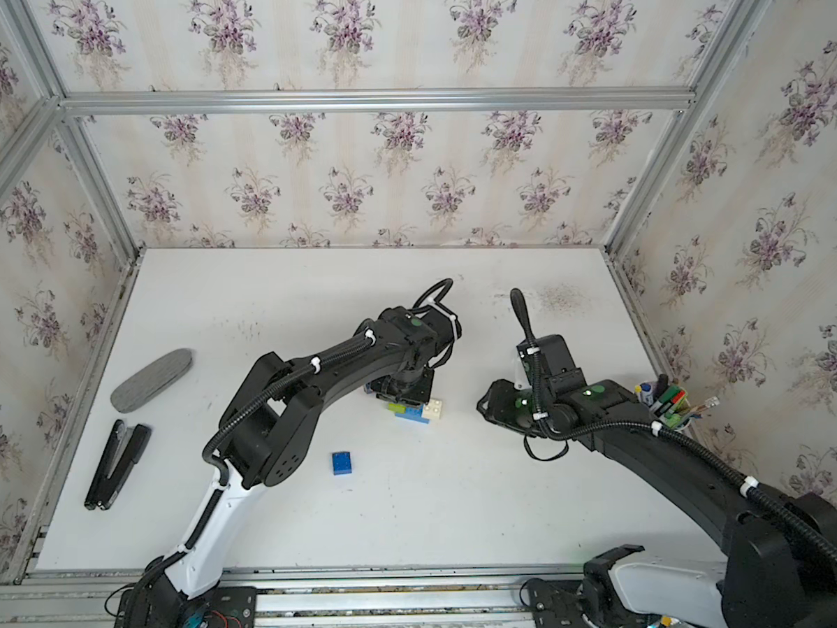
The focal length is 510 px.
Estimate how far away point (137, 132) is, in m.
1.026
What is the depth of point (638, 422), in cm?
56.3
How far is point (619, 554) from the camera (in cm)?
66.6
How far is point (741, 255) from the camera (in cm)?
89.4
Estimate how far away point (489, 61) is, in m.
0.943
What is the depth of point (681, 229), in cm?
103.8
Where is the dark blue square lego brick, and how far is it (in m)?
(341, 459), 0.878 m
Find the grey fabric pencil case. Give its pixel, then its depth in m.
(144, 384), 0.946 m
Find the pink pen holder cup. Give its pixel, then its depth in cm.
(671, 406), 84.8 cm
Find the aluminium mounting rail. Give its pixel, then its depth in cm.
(295, 600), 76.5 cm
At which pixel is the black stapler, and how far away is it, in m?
(127, 445), 0.881 m
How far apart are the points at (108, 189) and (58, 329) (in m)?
0.319
